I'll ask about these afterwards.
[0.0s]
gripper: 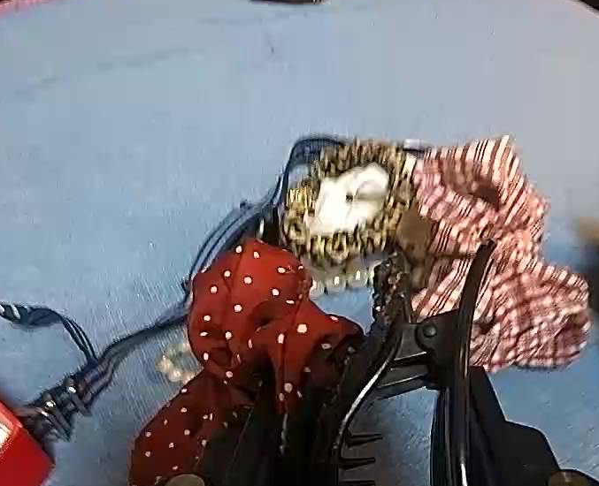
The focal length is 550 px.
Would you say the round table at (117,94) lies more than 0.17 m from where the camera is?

Yes.

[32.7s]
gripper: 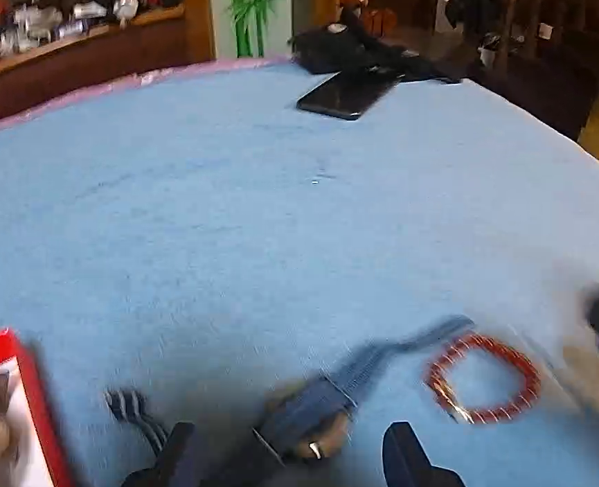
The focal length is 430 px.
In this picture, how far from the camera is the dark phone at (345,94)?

0.498 m.

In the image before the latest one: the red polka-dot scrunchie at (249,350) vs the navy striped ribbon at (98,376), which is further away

The navy striped ribbon.

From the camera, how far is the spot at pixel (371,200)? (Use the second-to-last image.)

0.197 m.

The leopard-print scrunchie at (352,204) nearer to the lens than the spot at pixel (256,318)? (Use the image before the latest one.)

No.

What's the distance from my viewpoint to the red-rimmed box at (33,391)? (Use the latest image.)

0.180 m.

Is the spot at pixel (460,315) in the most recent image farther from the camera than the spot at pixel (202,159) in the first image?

No.

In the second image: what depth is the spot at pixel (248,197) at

0.330 m.

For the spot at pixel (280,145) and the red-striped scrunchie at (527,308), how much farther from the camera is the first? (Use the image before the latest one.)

0.132 m.

